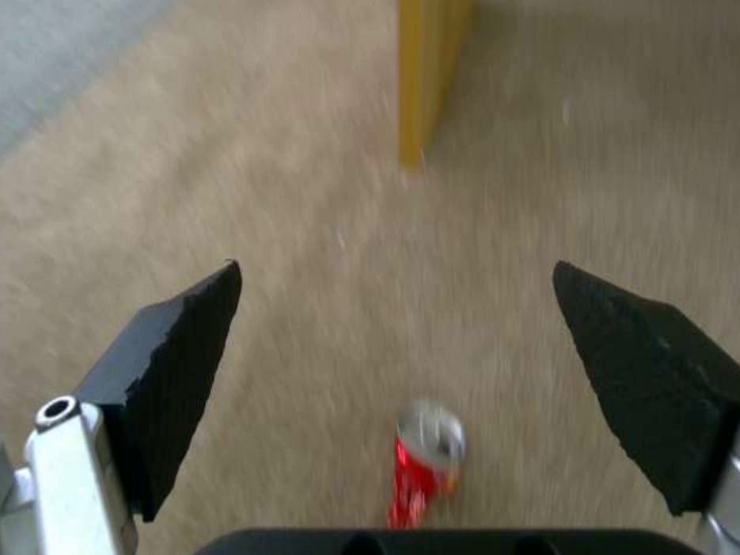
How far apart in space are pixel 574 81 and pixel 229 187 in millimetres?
484

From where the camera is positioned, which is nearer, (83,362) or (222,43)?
(83,362)

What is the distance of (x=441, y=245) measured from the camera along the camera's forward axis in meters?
0.408

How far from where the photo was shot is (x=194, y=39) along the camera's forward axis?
26.63 inches

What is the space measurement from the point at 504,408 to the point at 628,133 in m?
0.342

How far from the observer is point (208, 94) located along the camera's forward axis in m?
0.585

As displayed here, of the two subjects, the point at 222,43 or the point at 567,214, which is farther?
the point at 222,43

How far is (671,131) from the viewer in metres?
0.473

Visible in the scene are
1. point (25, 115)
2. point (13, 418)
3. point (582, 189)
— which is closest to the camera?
point (13, 418)

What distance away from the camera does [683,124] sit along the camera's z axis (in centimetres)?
47.8

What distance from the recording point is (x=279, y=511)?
0.947ft

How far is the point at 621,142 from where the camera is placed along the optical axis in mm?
469

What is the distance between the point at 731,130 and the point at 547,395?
390 mm

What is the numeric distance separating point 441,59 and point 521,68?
0.546ft

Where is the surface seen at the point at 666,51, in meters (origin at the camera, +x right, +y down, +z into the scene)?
(0.435, -0.248, 0.559)

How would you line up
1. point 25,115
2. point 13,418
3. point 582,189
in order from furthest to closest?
point 25,115
point 582,189
point 13,418

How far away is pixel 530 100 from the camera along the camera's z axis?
1.719 ft

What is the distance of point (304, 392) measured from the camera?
1.098 ft

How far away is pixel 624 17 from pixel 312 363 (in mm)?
656

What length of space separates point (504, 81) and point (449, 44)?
0.334ft

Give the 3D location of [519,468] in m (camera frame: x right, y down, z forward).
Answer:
(0.114, 0.110, 0.293)

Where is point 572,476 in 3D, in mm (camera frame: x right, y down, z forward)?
(152, 112, 288)

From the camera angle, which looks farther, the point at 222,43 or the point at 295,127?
the point at 222,43
